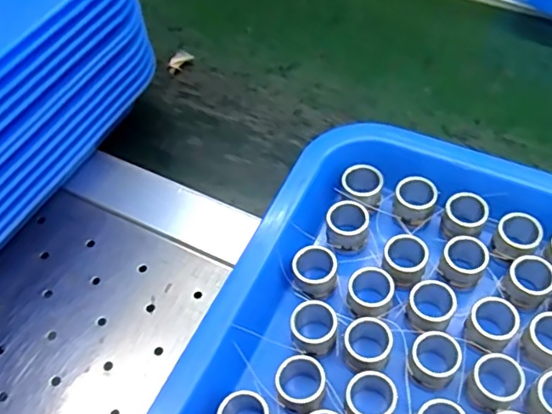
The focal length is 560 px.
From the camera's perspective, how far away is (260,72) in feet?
1.50

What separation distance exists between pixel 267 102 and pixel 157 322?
194 mm

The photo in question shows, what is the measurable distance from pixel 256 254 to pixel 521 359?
0.15 m

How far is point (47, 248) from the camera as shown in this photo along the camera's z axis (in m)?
0.35

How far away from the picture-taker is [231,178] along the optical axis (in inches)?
15.11

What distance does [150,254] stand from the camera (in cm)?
34.7

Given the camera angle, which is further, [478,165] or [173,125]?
[173,125]

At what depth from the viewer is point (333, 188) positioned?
13.29 inches

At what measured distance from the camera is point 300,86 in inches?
17.46

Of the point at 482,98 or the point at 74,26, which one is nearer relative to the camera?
the point at 74,26

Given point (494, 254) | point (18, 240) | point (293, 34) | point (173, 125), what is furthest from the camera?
point (293, 34)

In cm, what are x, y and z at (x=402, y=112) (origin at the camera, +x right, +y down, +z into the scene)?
(9.6, -7.0, 42.3)

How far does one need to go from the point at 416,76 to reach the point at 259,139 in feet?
0.45

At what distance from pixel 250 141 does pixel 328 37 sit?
13.2 cm

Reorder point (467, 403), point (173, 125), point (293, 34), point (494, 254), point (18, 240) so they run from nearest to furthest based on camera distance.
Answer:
point (467, 403) < point (494, 254) < point (18, 240) < point (173, 125) < point (293, 34)

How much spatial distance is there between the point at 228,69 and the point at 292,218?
0.18 meters

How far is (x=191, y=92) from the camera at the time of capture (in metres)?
0.44

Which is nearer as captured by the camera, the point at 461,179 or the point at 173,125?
the point at 461,179

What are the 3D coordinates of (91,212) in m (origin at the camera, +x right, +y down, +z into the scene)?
(-0.118, 0.005, 0.370)

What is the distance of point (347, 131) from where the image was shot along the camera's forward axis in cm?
35.1

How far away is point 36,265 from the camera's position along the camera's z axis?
1.133 feet

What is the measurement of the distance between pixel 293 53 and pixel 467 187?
203mm

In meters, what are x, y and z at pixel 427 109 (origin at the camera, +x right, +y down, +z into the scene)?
(0.116, -0.072, 0.424)
